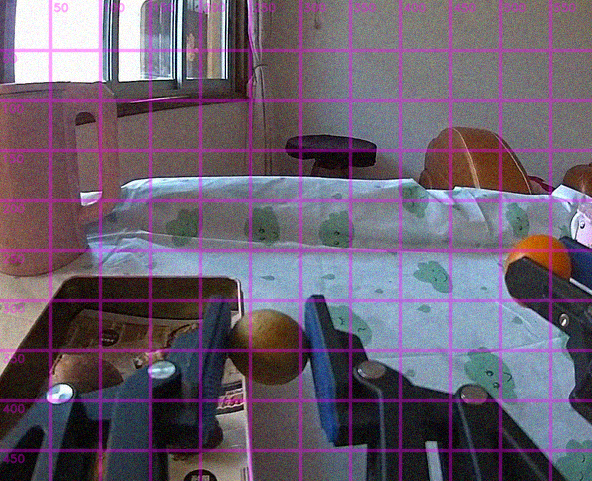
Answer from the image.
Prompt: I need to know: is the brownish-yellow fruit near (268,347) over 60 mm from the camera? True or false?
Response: true

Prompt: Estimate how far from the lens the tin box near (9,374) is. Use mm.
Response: 140 mm

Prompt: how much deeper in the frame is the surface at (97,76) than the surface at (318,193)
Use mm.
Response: 708 mm

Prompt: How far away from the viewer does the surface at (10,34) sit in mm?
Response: 643 mm

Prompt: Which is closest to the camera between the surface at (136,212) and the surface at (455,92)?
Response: the surface at (136,212)

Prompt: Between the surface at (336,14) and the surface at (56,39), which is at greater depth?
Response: the surface at (336,14)

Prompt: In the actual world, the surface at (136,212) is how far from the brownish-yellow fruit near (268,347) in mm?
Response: 377 mm

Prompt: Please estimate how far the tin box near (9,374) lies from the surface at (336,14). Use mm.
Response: 2728 mm

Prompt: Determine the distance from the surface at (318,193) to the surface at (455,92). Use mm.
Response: 2309 mm

